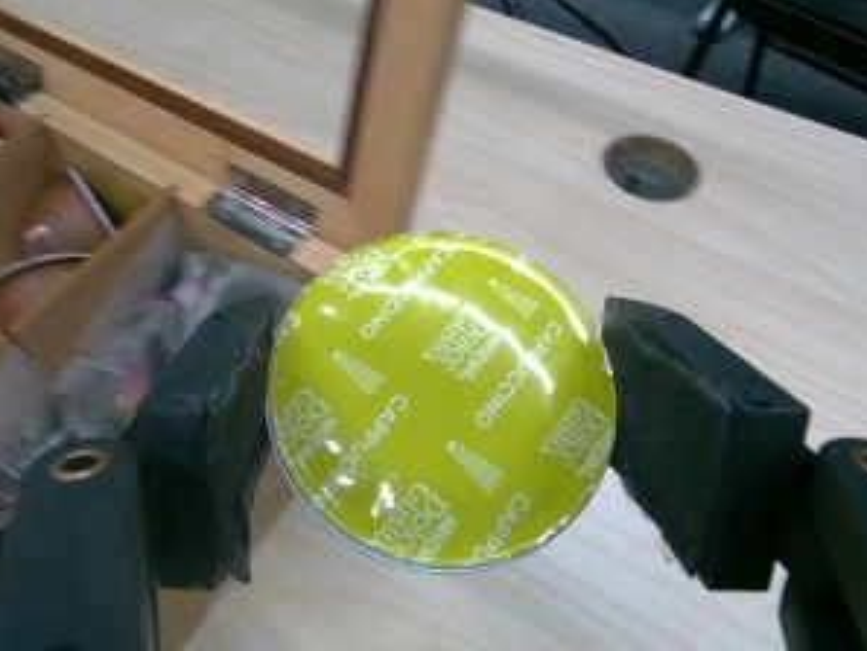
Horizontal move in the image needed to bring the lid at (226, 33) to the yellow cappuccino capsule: right.
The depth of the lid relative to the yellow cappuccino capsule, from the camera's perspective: farther.
